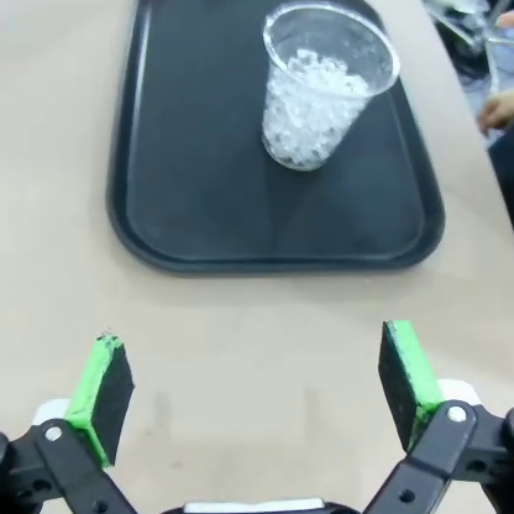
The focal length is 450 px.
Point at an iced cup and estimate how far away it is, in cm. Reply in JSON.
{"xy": [319, 90], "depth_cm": 28.6}
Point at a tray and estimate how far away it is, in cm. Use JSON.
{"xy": [178, 182], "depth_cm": 34.5}
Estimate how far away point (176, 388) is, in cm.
27.3
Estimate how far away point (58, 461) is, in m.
0.079
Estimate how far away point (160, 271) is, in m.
0.312
